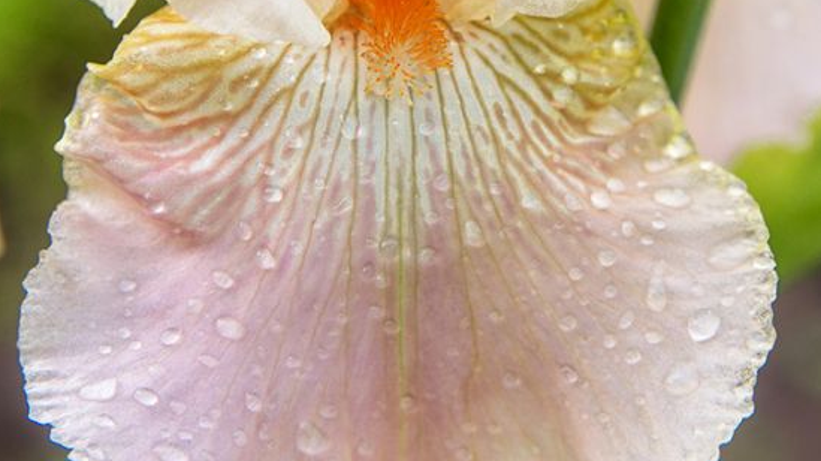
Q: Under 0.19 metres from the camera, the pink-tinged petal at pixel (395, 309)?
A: nope
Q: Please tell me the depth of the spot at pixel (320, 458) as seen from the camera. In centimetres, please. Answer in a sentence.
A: From where the picture was taken, the spot at pixel (320, 458) is about 24 centimetres away.
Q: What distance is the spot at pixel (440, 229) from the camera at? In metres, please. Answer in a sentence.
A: The spot at pixel (440, 229) sits 0.24 metres from the camera.
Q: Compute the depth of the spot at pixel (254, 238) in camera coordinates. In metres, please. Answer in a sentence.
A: The z-distance from the camera to the spot at pixel (254, 238) is 0.24 metres.
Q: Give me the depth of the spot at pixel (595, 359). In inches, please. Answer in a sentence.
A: The spot at pixel (595, 359) is at a depth of 9 inches.
